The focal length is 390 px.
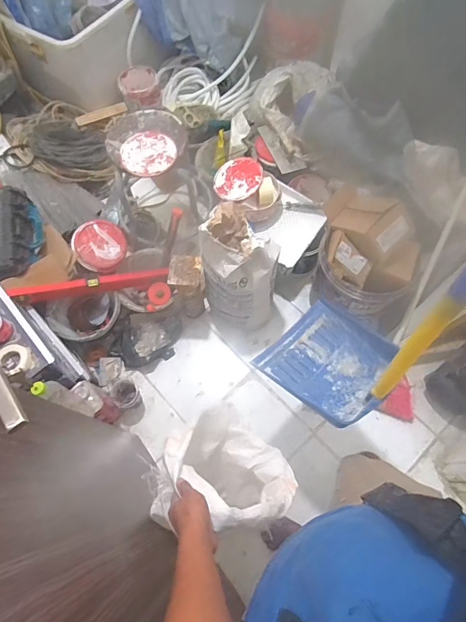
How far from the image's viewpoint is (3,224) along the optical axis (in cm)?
124.9

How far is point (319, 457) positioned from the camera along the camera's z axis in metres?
1.321

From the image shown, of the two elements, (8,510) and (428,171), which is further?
(428,171)

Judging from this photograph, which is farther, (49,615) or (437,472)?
(437,472)

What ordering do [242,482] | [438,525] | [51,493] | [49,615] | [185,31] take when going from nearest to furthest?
[438,525] → [49,615] → [51,493] → [242,482] → [185,31]

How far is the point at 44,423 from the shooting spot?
2.055ft

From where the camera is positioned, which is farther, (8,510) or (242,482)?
(242,482)

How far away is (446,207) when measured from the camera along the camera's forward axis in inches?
50.46

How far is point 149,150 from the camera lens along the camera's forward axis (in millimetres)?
1190

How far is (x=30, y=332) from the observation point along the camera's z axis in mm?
1045

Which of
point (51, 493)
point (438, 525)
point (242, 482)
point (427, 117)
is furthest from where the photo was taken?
point (427, 117)

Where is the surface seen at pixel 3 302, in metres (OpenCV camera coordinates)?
(-0.618, -0.024, 1.055)

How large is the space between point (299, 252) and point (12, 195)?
97.5 cm

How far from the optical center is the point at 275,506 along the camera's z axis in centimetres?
73.7

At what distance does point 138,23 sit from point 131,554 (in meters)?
1.818

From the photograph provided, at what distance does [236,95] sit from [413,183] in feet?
3.133

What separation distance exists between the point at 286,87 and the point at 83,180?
35.34 inches

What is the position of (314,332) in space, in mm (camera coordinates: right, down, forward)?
(209, 56, 1006)

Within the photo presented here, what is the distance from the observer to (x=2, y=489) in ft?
1.367

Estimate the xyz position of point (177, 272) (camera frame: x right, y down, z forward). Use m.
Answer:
(-0.177, -0.123, 1.240)

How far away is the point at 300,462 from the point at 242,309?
1.826 ft

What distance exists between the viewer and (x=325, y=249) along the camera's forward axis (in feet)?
3.866

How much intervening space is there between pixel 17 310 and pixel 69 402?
11.31 inches
